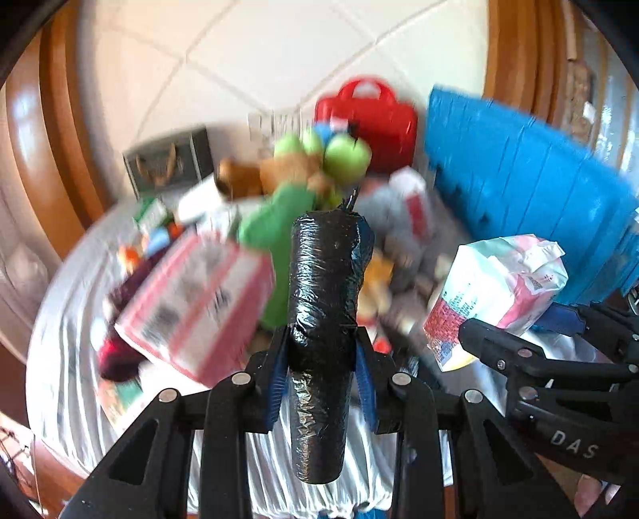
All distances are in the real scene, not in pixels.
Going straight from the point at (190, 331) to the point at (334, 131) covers 54 cm.
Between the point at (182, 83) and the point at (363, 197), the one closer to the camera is the point at (363, 197).
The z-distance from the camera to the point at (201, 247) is 20 cm.
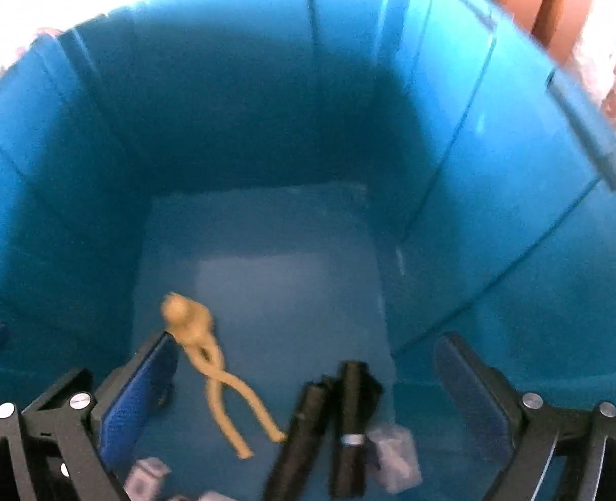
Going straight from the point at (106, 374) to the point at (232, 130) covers 32 cm.
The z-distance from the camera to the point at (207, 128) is 33 cm.
